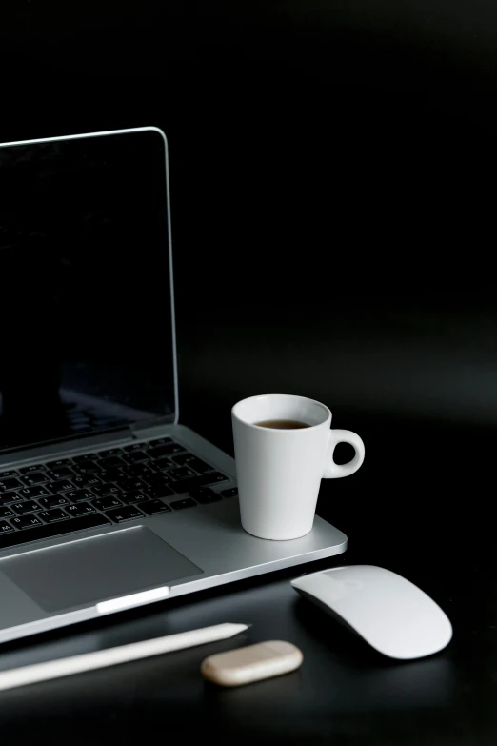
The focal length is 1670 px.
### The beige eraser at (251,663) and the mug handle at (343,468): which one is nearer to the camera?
the beige eraser

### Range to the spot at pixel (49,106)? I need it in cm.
131.0cm

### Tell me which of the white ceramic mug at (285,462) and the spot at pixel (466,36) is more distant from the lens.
the spot at pixel (466,36)

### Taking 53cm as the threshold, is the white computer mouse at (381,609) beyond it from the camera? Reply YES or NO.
YES

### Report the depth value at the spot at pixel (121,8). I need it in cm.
130.6cm

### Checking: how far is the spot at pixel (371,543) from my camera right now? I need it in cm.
111.2cm

